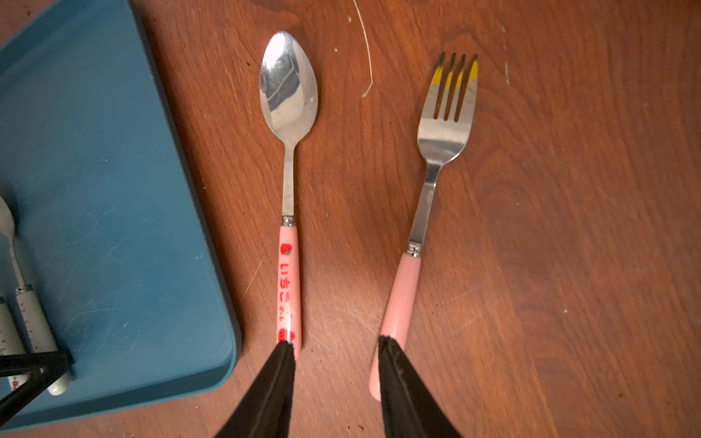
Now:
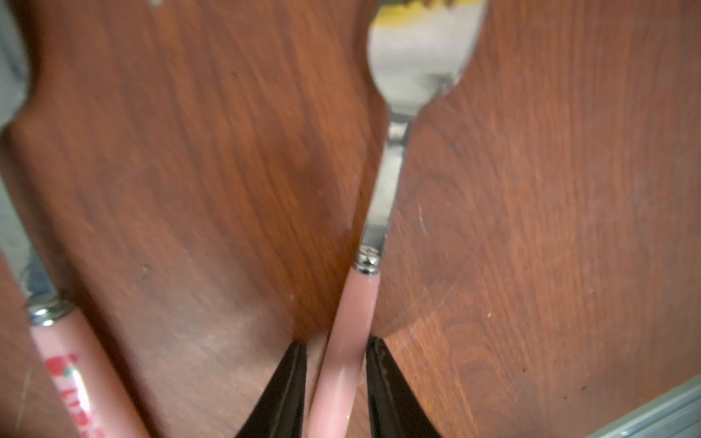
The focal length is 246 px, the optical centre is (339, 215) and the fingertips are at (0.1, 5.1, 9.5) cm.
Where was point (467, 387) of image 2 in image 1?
[547, 389]
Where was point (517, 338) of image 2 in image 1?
[604, 349]
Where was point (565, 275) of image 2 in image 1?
[655, 291]
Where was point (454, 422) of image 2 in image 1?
[532, 428]
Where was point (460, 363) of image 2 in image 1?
[537, 355]
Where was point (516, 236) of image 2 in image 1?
[585, 239]
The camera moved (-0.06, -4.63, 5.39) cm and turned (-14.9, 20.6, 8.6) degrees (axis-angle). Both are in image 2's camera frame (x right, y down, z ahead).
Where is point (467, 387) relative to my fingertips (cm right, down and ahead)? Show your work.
Match in image 1: (547, 389)
Lens distortion: small
Without the rotation = (547, 389) rotated by (14.9, -20.6, -8.6) degrees = (426, 267)
Shift in y = 267 - 387 = -120 px
Pixels from centre = 267 - 215 = 52 px
Depth = (focal length · move down - pixels from centre · move ahead) / shift = (246 · (-4.63) - 52 · 5.39) / (-120) = (-1138.98 - 280.28) / (-120) = -1419.26 / (-120) = 11.8 cm
Right of the camera ≈ 6.2 cm
Down from the camera ≈ 7.7 cm
From the fingertips = (right, down, depth) - fingertips = (6.2, 7.7, 11.8) - (0.1, 5.1, 9.5) = (6.1, 2.6, 2.3) cm
Would the fingertips close on that exact spot? no
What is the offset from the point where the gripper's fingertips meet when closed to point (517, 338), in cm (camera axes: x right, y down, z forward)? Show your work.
Match in image 1: (604, 349)
Lens distortion: small
Without the rotation = (604, 349) rotated by (14.9, -20.6, -8.6) degrees = (459, 231)
Shift in y = 231 - 338 = -107 px
Pixels from centre = 231 - 215 = 16 px
Depth = (focal length · move down - pixels from centre · move ahead) / shift = (246 · (-4.63) - 16 · 5.39) / (-107) = (-1138.98 - 86.24) / (-107) = -1225.22 / (-107) = 11.5 cm
Right of the camera ≈ 8.4 cm
Down from the camera ≈ 5.4 cm
From the fingertips = (right, down, depth) - fingertips = (8.4, 5.4, 11.5) - (0.1, 5.1, 9.5) = (8.3, 0.3, 2.0) cm
Would the fingertips close on that exact spot? no
